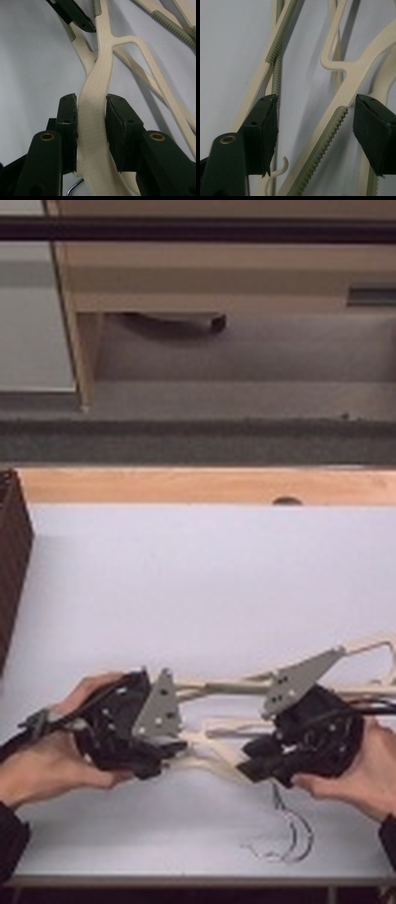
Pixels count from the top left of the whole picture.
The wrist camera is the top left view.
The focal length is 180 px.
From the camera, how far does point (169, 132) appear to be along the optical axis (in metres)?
0.138

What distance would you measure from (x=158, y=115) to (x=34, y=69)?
0.115 m

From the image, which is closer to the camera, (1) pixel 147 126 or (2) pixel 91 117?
(2) pixel 91 117

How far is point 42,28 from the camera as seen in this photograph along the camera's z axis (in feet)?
0.581

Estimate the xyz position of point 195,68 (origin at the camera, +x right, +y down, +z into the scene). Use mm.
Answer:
(78, -24, 154)

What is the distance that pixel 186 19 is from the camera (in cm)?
16.7

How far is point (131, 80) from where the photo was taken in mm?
153

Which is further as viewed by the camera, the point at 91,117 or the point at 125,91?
the point at 125,91

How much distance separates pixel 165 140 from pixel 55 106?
0.329 feet

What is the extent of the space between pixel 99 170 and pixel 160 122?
0.074 metres

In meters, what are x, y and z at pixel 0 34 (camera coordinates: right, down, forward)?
(-0.104, -0.069, 0.178)

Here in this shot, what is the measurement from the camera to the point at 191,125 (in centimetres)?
13.8

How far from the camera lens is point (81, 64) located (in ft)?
0.528

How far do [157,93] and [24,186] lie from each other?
124 mm

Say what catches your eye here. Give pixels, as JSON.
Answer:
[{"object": "cream hanger", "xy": [95, 113]}]

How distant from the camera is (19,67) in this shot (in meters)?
0.163

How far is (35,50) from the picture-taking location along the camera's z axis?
0.553 feet

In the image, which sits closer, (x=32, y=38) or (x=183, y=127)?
(x=183, y=127)
